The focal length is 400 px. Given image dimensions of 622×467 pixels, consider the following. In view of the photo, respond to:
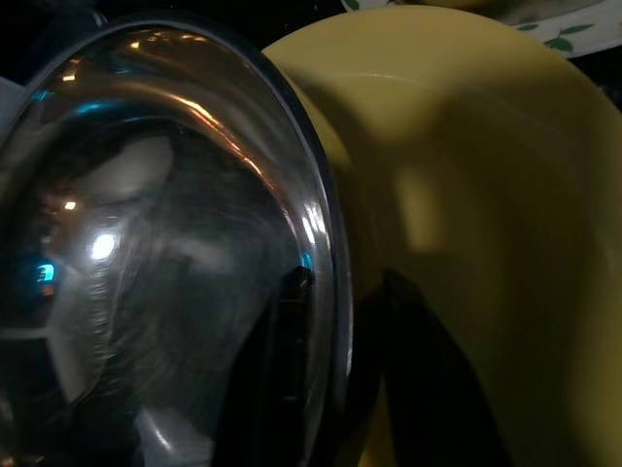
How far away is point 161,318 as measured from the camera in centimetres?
14.6

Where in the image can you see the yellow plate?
[485, 174]

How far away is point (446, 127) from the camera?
132 mm

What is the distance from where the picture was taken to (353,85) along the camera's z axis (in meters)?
0.148

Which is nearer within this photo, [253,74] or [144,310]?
[253,74]

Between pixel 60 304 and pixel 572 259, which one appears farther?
pixel 60 304

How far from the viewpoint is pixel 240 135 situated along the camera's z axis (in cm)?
12.4

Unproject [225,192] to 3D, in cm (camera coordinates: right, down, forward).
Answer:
(-3.0, -1.3, 13.4)

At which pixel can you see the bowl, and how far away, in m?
[146,243], 0.152 m

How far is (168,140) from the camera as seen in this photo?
0.143m

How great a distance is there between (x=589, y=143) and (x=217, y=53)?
100 mm

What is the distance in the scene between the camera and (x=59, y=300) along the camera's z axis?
0.555ft

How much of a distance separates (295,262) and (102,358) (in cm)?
10.1

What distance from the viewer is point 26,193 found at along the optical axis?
170 mm

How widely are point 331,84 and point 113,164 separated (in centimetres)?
9.2

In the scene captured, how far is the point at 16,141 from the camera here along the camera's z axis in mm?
164

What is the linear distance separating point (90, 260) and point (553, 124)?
0.577 feet

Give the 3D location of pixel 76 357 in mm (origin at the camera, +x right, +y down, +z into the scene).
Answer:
(-98, 52, 163)
